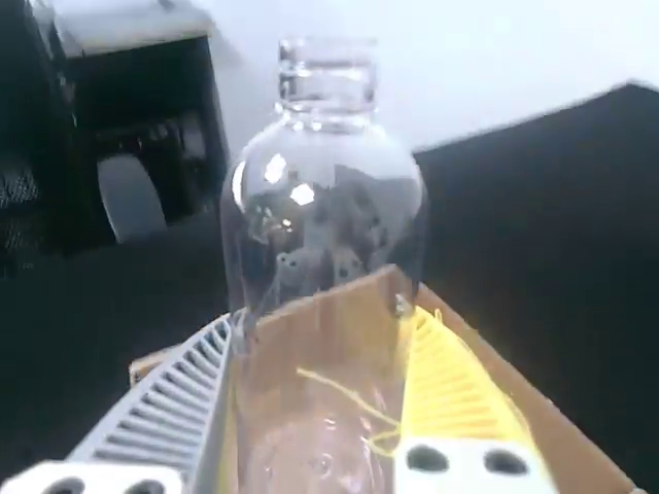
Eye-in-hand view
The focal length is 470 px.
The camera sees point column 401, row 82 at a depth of 101.2 cm.
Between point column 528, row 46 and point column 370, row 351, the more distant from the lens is point column 528, row 46.
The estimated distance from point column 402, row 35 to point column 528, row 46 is 28.6 cm.
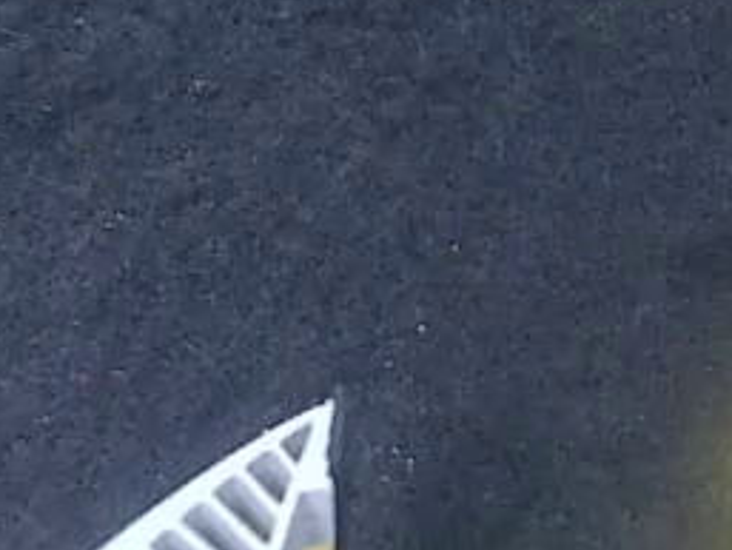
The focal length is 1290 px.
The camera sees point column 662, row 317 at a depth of 19.0 cm.
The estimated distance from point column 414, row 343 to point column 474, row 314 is 1.0 cm.
